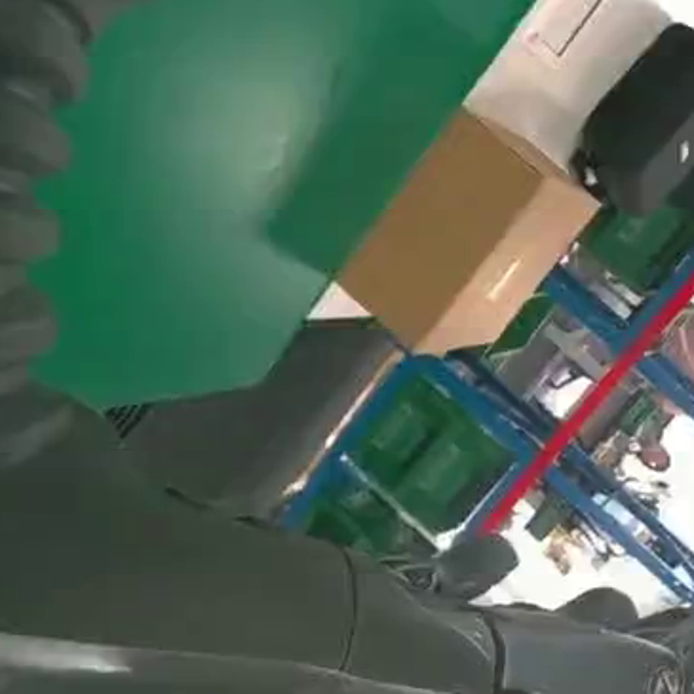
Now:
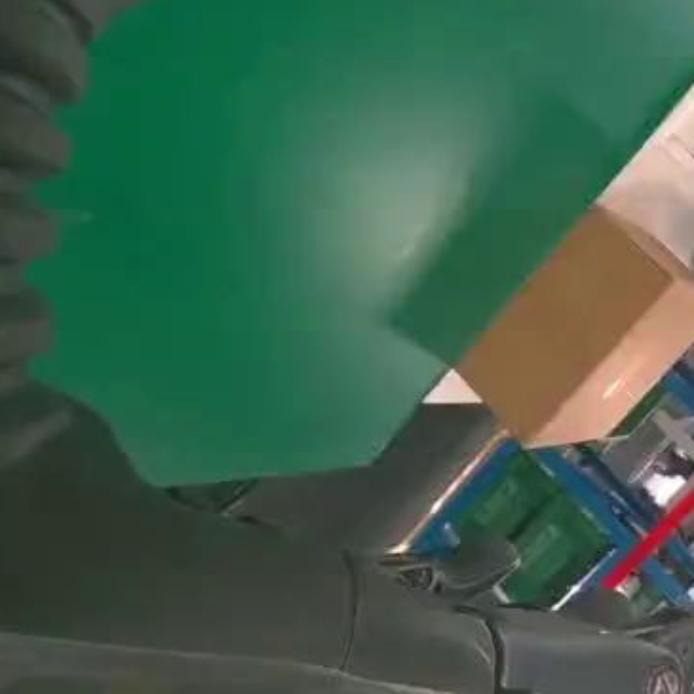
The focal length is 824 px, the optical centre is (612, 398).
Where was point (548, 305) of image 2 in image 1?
[425, 210]
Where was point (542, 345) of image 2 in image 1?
[423, 251]
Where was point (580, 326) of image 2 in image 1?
[459, 229]
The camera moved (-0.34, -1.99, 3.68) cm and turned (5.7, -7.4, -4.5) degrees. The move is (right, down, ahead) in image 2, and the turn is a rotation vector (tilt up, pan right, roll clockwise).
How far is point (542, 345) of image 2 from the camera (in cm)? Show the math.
Same point in image 1: (423, 251)
Lens distortion: small
With the camera's turn undone = (423, 251) rotated by (-5.7, 7.4, 4.5) degrees = (543, 327)
Disparity in y = 327 − 345 = -18 px
Pixels from centre = 327 − 398 = -71 px
Depth = (focal length × move down − pixels from centre × move ahead) ÷ disparity = (824 × (-1.99) − (-71) × 3.68) ÷ (-18) = (-1639.76 − (-261.28)) ÷ (-18) = -1378.48 ÷ (-18) = 76.6 cm
